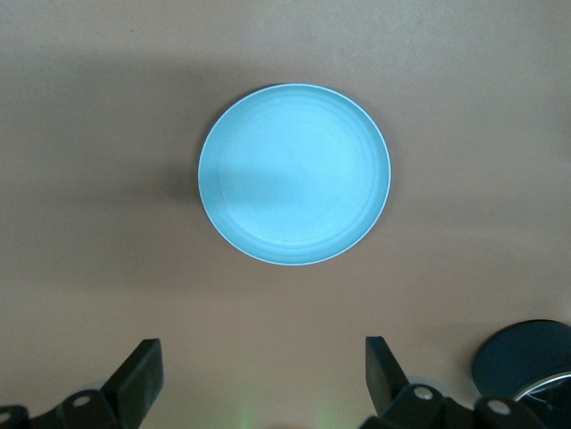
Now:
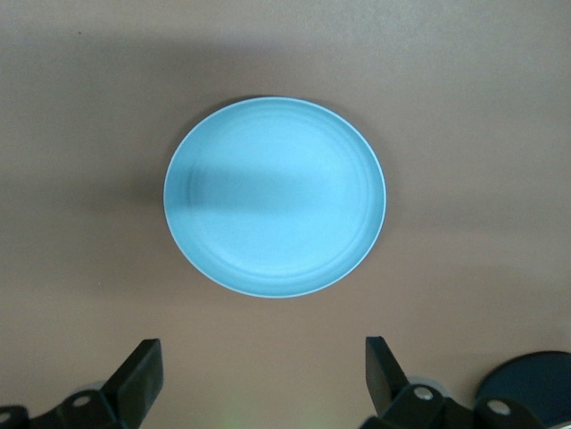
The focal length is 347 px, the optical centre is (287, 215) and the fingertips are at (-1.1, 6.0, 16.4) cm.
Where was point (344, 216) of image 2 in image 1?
[353, 191]
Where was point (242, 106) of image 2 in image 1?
[262, 94]
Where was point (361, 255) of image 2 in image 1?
[368, 227]
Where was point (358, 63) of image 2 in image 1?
[366, 56]
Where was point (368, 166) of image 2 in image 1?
[374, 145]
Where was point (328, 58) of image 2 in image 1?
[341, 52]
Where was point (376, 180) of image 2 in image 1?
[381, 158]
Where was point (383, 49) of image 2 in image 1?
[387, 44]
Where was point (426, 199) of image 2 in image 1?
[425, 176]
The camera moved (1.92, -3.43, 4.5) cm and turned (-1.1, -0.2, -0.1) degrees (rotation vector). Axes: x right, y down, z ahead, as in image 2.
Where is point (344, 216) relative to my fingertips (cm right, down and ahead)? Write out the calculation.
In image 1: (353, 191)
Lens distortion: small
With the camera's turn undone = (353, 191) rotated by (1.1, 0.2, 0.1) degrees = (354, 184)
Parallax in y = 184 - 216 = -32 px
Pixels from centre = 184 - 215 = -31 px
Depth = (focal length * move down - pixels from centre * move ahead) / parallax = (347 * (-3.43) - (-31) * 4.5) / (-32) = (-1190.21 - (-139.5)) / (-32) = -1050.71 / (-32) = 32.8 cm
Right of the camera = (x - centre x) * depth / focal length = (344 - 287) * 32.8 / 347 = 5.4 cm
Down from the camera = (y - centre y) * depth / focal length = (216 - 215) * 32.8 / 347 = 0.1 cm
From the fingertips = (right, down, depth) - fingertips = (5.4, 0.1, 32.8) - (-1.1, 6.0, 16.4) = (6.5, -5.9, 16.4) cm
Between the fingers? no
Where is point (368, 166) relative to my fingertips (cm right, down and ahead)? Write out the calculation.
In image 1: (374, 145)
Lens distortion: small
With the camera's turn undone = (374, 145) rotated by (1.1, 0.2, 0.1) degrees = (376, 138)
Parallax in y = 138 - 166 = -28 px
Pixels from centre = 138 - 215 = -77 px
Depth = (focal length * move down - pixels from centre * move ahead) / parallax = (347 * (-3.43) - (-77) * 4.5) / (-28) = (-1190.21 - (-346.5)) / (-28) = -843.71 / (-28) = 30.1 cm
Right of the camera = (x - centre x) * depth / focal length = (368 - 287) * 30.1 / 347 = 7.0 cm
Down from the camera = (y - centre y) * depth / focal length = (166 - 215) * 30.1 / 347 = -4.3 cm
From the fingertips = (right, down, depth) - fingertips = (7.0, -4.3, 30.1) - (-1.1, 6.0, 16.4) = (8.1, -10.3, 13.7) cm
Between the fingers? no
